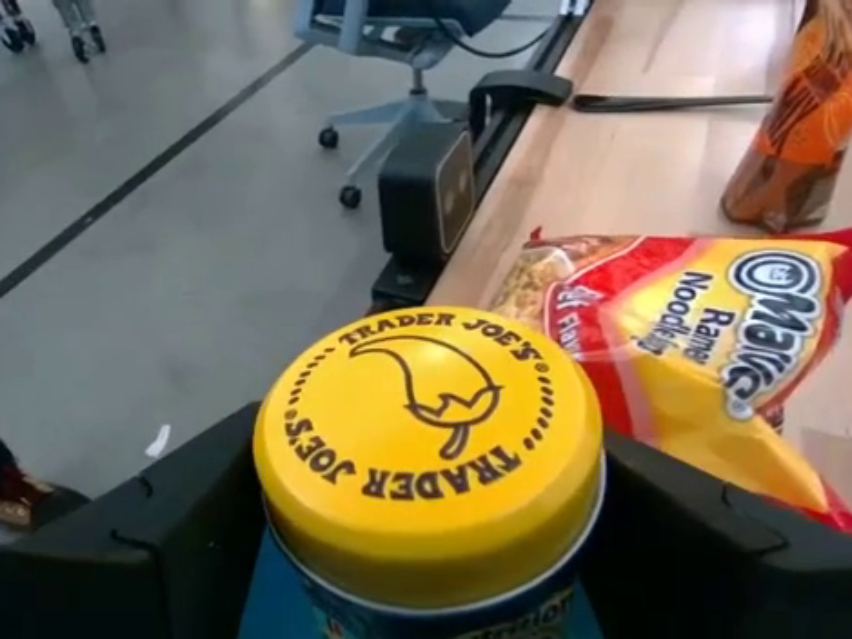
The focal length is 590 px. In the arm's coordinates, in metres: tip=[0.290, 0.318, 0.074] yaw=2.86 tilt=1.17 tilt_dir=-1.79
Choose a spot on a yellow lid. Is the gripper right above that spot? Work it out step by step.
Yellow lid: pixel (431, 452)
Going straight down, the gripper lands at: (412, 429)
Gap right in the picture ≈ 0.002 m
Gap up in the picture ≈ -0.025 m
Picture right, in the arm's axes = (cos(yaw), sin(yaw)) = (cos(2.86), sin(2.86)) = (-0.961, 0.278)
Picture up, in the arm's axes = (-sin(yaw), cos(yaw)) = (-0.278, -0.961)
Move = gap right × picture right + gap up × picture up = 0.002 × (-0.961, 0.278) + (-0.025) × (-0.278, -0.961) = (0.005, 0.025) m
Target = tip + move = (0.290, 0.318) + (0.005, 0.025) = (0.295, 0.343) m
Length of the move = √(0.005² + 0.025²) = 0.025 m
Lined up (within 0.02 m)? 0.025 ≥ 0.02, so no
